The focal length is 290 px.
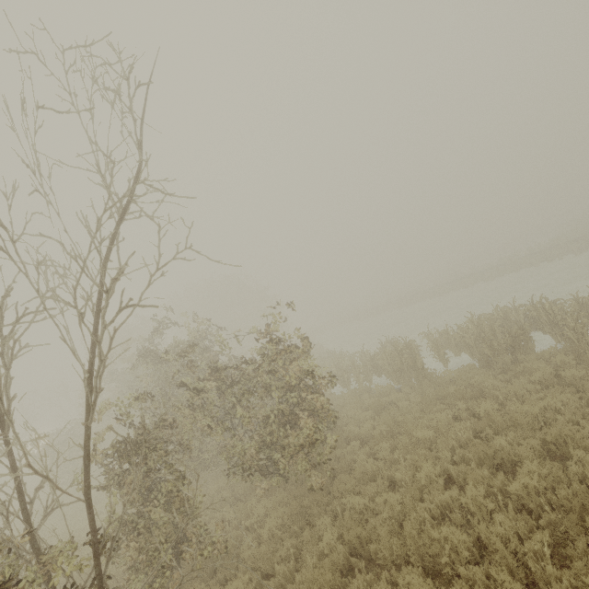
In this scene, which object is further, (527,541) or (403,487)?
(403,487)

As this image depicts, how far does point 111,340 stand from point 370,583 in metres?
6.10

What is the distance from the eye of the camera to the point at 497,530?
4902 mm

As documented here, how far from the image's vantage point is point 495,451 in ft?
22.2

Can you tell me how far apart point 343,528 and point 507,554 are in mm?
3000

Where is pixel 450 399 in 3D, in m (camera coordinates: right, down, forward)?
(5.09, 3.44, 9.62)

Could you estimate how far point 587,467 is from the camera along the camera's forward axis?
531cm

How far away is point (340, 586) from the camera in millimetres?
5297

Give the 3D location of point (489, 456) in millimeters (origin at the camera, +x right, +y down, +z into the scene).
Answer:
(4317, 3582, 6531)

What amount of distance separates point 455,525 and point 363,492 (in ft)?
6.78

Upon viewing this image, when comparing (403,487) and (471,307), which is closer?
(403,487)

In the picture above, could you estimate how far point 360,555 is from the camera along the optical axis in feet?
19.6

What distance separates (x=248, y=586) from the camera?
5.88 meters

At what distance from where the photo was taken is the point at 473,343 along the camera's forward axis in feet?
43.3

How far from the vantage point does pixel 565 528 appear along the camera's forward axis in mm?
4535

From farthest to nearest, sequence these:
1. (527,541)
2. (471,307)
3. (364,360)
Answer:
1. (471,307)
2. (364,360)
3. (527,541)

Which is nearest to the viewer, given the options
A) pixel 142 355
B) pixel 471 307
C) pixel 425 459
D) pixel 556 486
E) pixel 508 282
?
pixel 556 486

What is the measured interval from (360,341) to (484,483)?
1118 inches

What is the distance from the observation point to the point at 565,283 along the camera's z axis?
70.7ft

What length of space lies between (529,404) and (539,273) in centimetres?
2755

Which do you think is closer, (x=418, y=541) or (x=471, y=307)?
(x=418, y=541)
